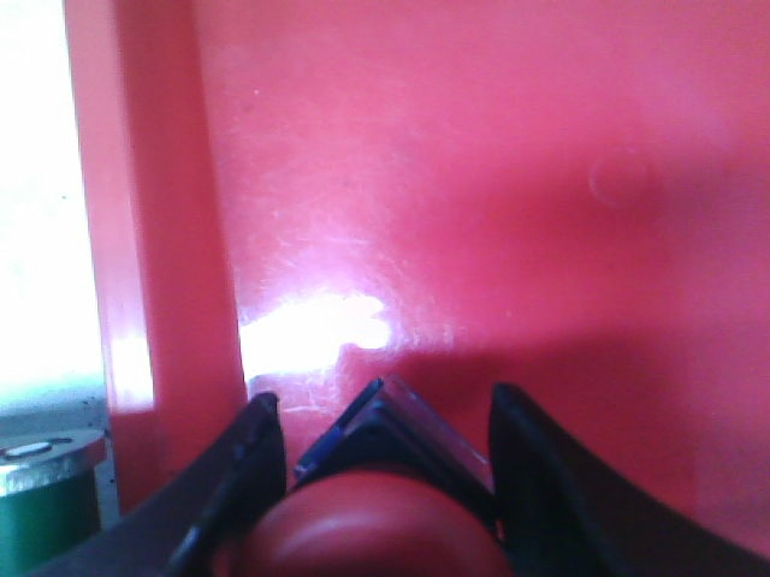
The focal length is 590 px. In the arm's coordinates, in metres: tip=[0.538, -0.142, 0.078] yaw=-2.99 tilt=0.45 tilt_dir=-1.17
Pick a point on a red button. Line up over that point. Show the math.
Red button: at (367, 527)
Where the gripper would land: (396, 437)
Gap right in the picture ≈ -0.001 m
Gap up in the picture ≈ -0.007 m
Picture right, in the arm's axes = (cos(yaw), sin(yaw)) = (cos(-2.99), sin(-2.99)) = (-0.989, -0.151)
Picture up, in the arm's axes = (-sin(yaw), cos(yaw)) = (0.151, -0.989)
Move = gap right × picture right + gap up × picture up = -0.001 × (-0.989, -0.151) + (-0.007) × (0.151, -0.989) = (0.000, 0.007) m
Goal = tip + move = (0.538, -0.142) + (0.000, 0.007) = (0.538, -0.135) m
Distance to move = √(0.000² + 0.007²) = 0.007 m
Lined up to begin with (within 0.02 m)? 0.007 < 0.02, so yes
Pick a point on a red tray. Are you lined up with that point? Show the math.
Red tray: at (483, 182)
Where the gripper would land: (396, 437)
Gap right in the picture ≈ 0.021 m
Gap up in the picture ≈ 0.062 m
Picture right, in the arm's axes = (cos(yaw), sin(yaw)) = (cos(-2.99), sin(-2.99)) = (-0.989, -0.151)
Picture up, in the arm's axes = (-sin(yaw), cos(yaw)) = (0.151, -0.989)
Move = gap right × picture right + gap up × picture up = 0.021 × (-0.989, -0.151) + 0.062 × (0.151, -0.989) = (-0.011, -0.064) m
Goal = tip + move = (0.538, -0.142) + (-0.011, -0.064) = (0.527, -0.206) m
Distance to move = √((-0.011)² + (-0.064)²) = 0.065 m
Lined up (within 0.02 m)? 0.065 ≥ 0.02, so no
